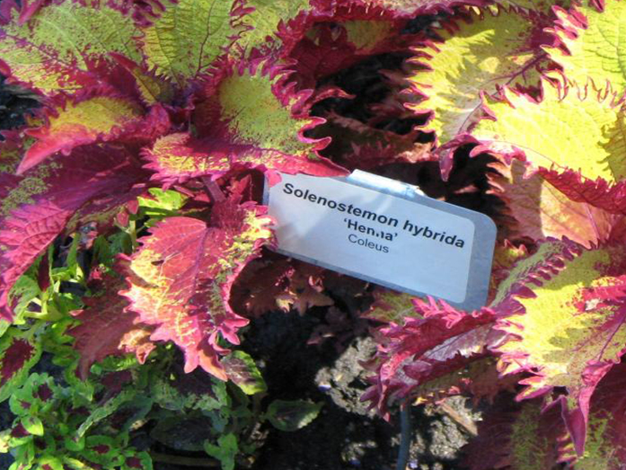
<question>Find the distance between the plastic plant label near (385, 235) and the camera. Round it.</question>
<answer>It's roughly 61 cm from the lens.</answer>
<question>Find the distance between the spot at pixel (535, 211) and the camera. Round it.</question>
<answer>It's roughly 58 cm from the lens.</answer>
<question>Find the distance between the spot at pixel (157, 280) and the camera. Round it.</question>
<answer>It's roughly 56 cm from the lens.</answer>
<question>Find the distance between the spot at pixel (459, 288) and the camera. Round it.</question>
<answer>It's roughly 60 cm from the lens.</answer>
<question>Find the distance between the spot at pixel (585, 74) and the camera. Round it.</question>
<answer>It's roughly 56 cm from the lens.</answer>
